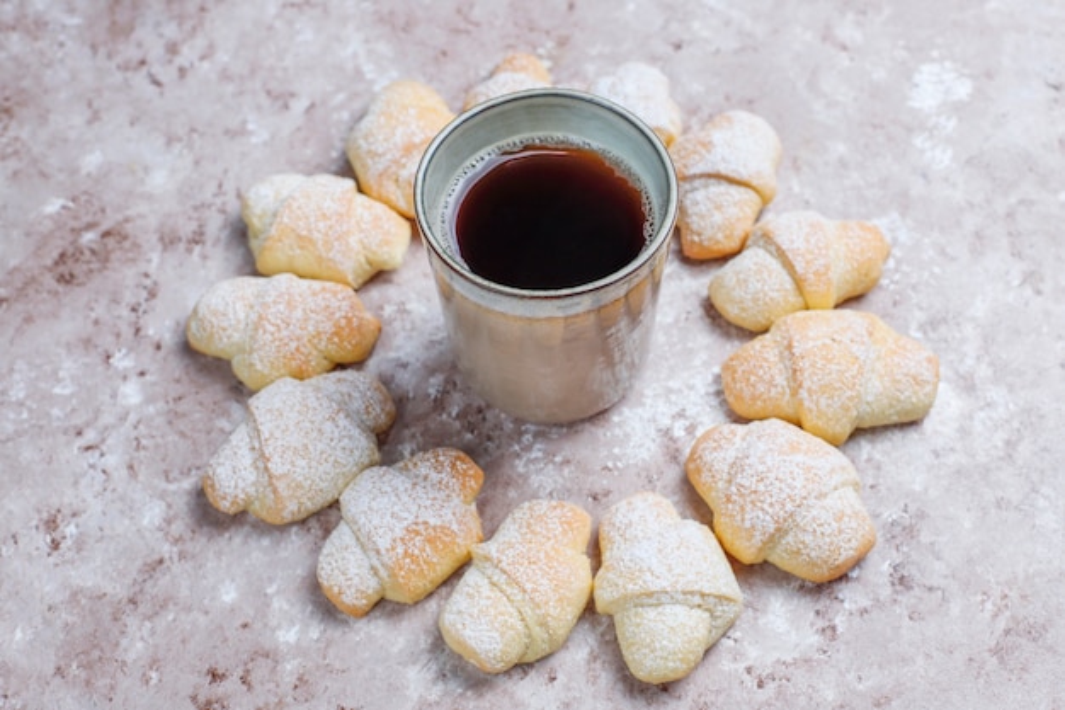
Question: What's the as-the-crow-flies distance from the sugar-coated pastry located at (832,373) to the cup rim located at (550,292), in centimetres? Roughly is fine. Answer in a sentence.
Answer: The sugar-coated pastry located at (832,373) and the cup rim located at (550,292) sit about 11 centimetres from each other.

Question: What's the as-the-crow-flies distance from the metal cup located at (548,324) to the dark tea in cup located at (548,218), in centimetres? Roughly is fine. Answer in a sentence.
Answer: The metal cup located at (548,324) and the dark tea in cup located at (548,218) sit about 5 centimetres from each other.

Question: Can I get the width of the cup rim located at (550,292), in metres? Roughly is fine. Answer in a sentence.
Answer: The breadth of the cup rim located at (550,292) is about 0.08 metres.

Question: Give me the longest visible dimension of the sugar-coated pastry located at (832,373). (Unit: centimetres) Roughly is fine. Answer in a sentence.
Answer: The maximum extent of the sugar-coated pastry located at (832,373) is roughly 7 centimetres.

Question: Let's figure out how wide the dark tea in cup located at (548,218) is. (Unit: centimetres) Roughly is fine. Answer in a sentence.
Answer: To fit around the dark tea in cup located at (548,218), the fingers should spread 6 centimetres.

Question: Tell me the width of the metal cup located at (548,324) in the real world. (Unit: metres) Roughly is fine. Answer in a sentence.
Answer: The width of the metal cup located at (548,324) is 0.08 metres.

